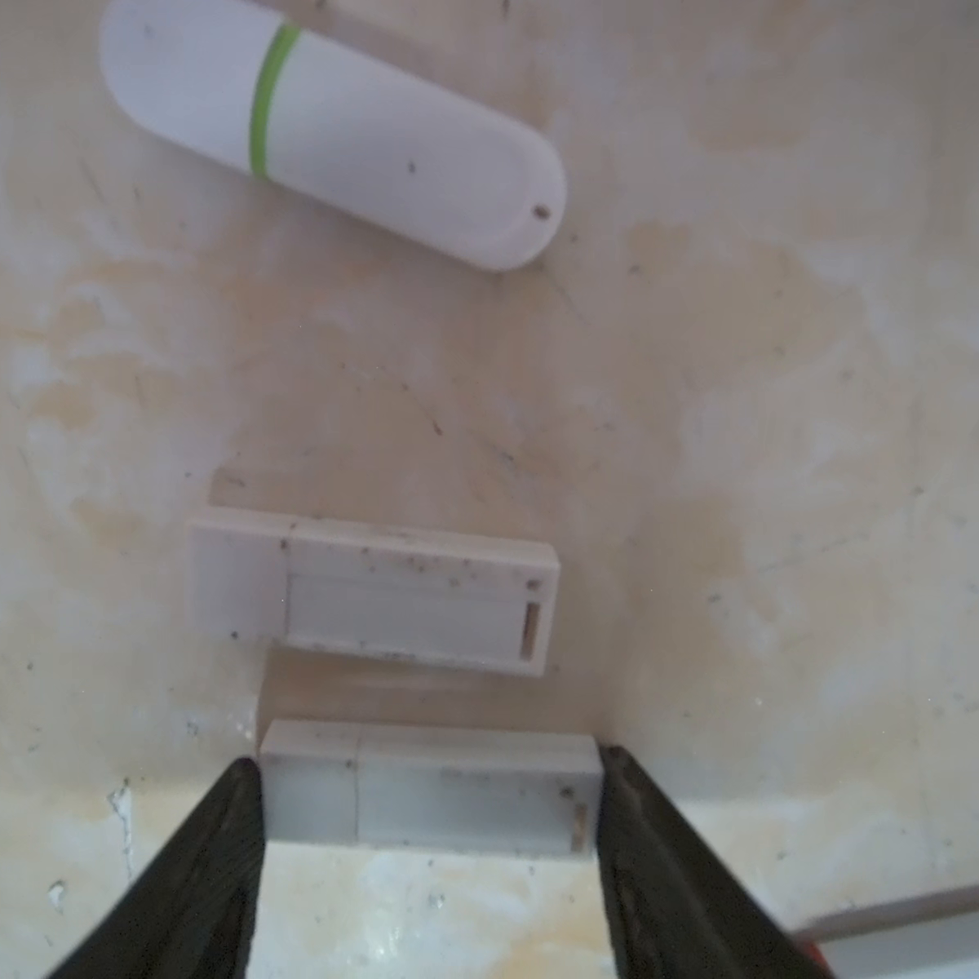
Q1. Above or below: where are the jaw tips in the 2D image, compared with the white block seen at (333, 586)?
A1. The jaw tips appear below the white block seen at (333, 586) in the 2D image.

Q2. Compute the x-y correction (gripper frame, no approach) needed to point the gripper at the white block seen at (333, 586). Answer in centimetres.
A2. It's 1.5 cm to the left and 3.6 cm up.

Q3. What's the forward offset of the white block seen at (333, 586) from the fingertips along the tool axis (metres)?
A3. Close to 0.005 m.

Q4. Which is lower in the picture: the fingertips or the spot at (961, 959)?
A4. The spot at (961, 959) is lower in the picture.

